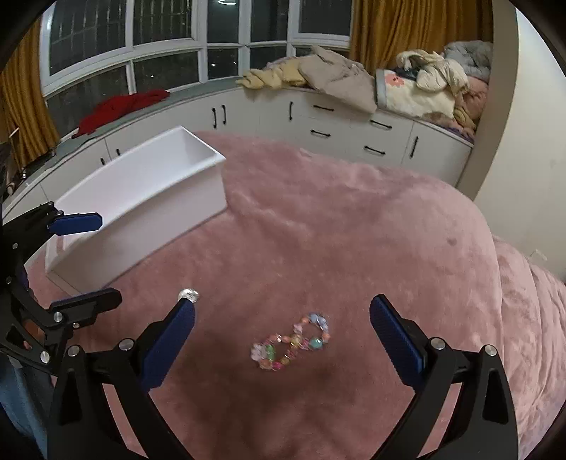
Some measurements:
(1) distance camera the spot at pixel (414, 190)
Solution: Around 30.3 cm
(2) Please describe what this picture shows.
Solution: The picture shows dark gripper fingers above a pinkish-brown surface on which small beaded items and a white open container rest, with pale cabinets, folded fabrics and windows in the background.
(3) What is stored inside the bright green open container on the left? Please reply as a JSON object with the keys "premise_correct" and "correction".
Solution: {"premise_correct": false, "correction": "The open container on the left is white, not bright green."}
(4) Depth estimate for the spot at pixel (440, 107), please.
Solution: Around 73.3 cm
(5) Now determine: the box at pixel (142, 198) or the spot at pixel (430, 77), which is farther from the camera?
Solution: The spot at pixel (430, 77)
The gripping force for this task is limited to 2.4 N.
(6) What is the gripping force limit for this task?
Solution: The gripping force limit for this task is 2.4 N.
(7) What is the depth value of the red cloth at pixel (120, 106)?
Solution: Around 73.8 cm
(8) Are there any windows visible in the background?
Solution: Yes, windows are visible in the background.
